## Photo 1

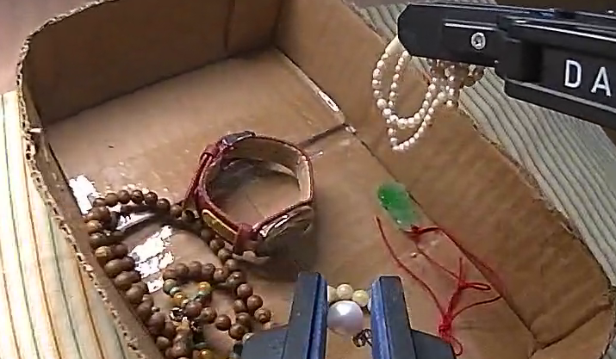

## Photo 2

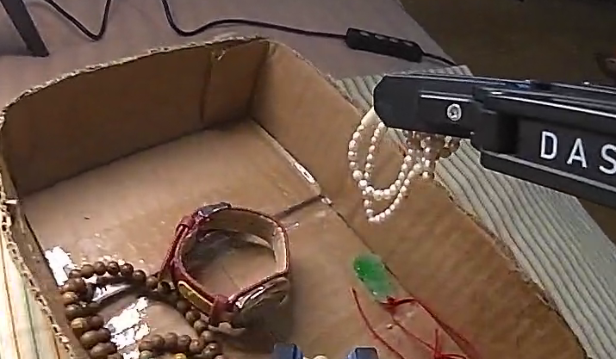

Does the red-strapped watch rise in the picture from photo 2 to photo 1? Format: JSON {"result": "yes"}
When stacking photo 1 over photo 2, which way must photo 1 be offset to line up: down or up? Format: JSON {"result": "down"}
